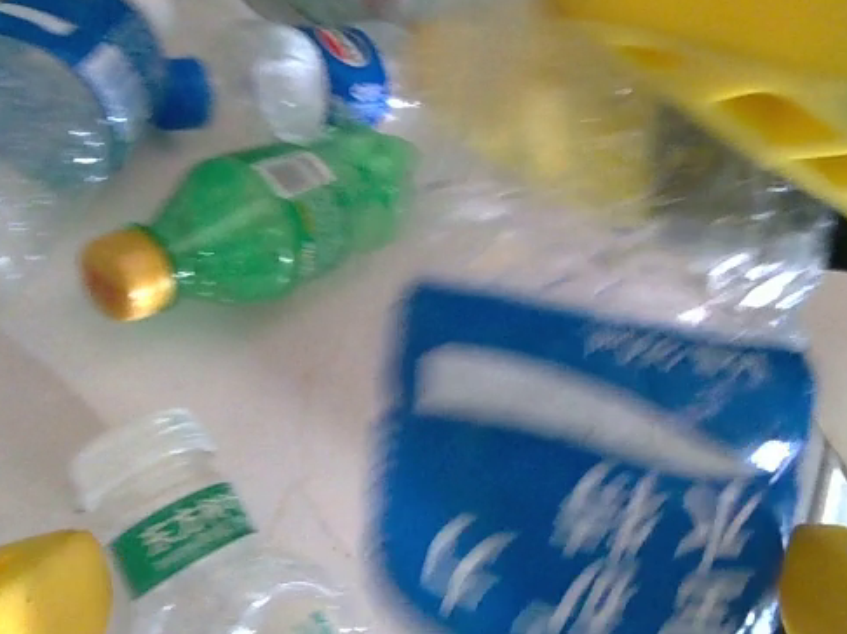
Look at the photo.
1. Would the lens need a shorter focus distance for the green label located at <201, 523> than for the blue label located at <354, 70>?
yes
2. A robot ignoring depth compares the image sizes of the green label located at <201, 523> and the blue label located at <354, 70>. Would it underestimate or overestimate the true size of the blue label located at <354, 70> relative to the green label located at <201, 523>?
underestimate
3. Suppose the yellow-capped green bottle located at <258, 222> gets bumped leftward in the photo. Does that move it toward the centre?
no
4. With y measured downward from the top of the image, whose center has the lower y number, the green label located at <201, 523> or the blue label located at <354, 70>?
the blue label
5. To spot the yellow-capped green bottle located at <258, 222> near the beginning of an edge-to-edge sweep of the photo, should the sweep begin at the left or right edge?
left
